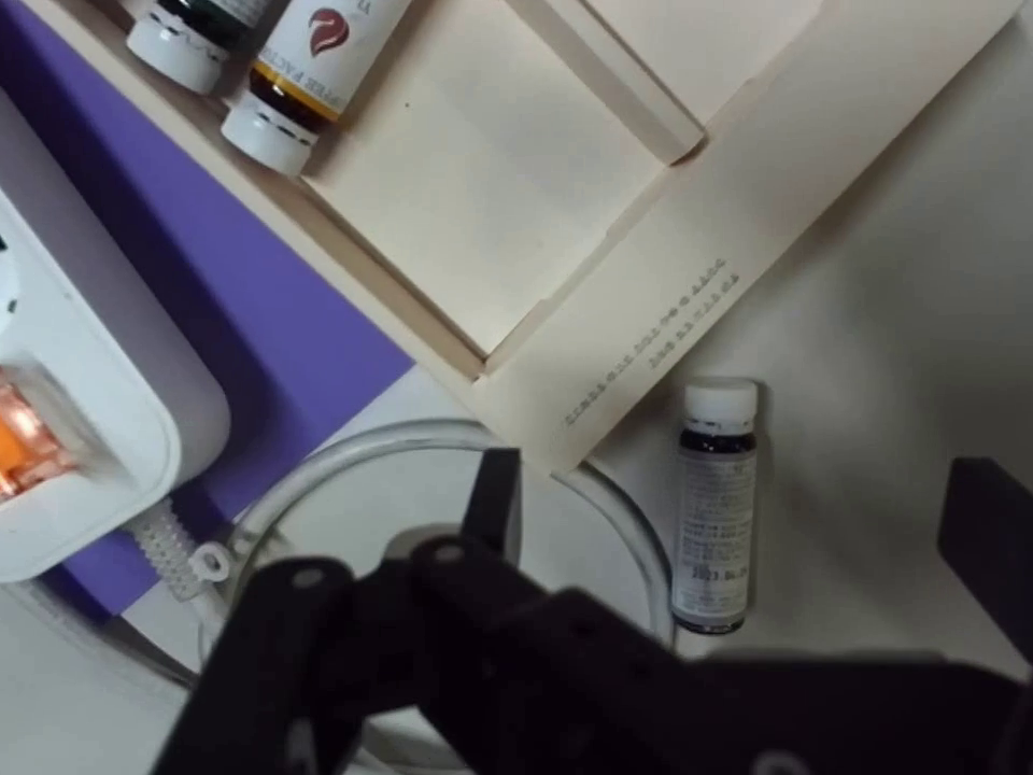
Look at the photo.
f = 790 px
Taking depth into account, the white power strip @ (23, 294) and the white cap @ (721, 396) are 7.3 inches apart.
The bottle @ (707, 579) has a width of 0.9 inches.
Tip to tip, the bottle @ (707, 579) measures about 3.2 inches.
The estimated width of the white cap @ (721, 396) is 0.9 inches.
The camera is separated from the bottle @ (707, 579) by 9.6 inches.
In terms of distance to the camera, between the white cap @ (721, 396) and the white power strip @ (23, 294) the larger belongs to the white cap.
